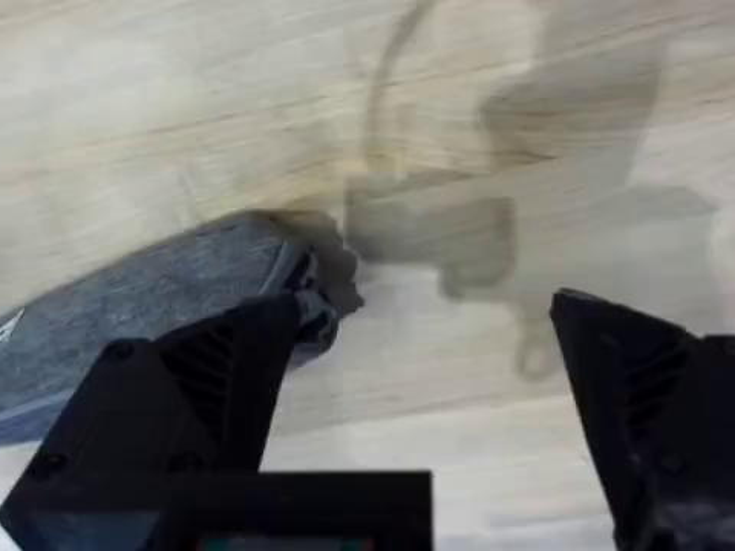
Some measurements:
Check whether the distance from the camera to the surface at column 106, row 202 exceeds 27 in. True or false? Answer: False
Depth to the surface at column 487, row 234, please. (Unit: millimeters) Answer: 302 mm
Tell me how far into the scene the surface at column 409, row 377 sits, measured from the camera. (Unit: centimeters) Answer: 33.9 cm
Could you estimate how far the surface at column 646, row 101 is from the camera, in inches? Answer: 10.4 in
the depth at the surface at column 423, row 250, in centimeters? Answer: 31.3 cm
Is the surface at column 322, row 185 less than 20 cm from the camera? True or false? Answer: False
